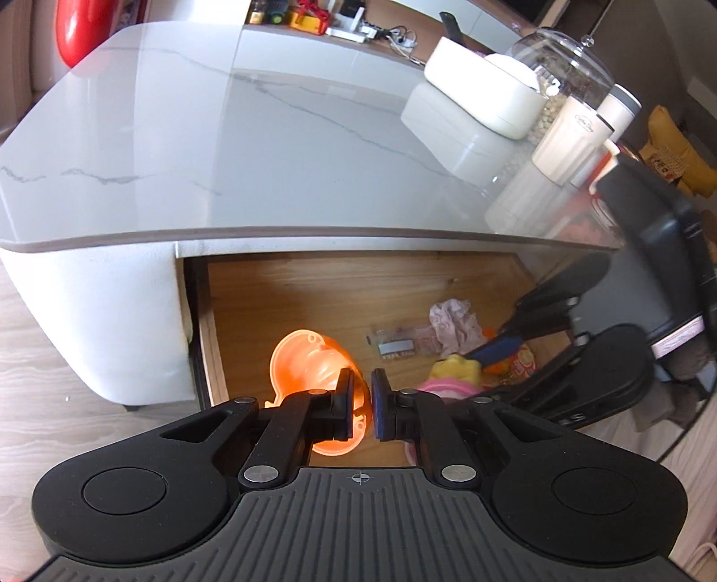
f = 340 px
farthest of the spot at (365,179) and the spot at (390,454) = the spot at (390,454)
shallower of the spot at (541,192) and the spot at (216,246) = the spot at (216,246)
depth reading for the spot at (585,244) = 33.4 cm
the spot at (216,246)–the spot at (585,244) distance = 38.8 cm
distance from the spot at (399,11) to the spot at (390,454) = 208.6 cm
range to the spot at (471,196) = 26.3 cm
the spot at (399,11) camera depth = 137.8 cm
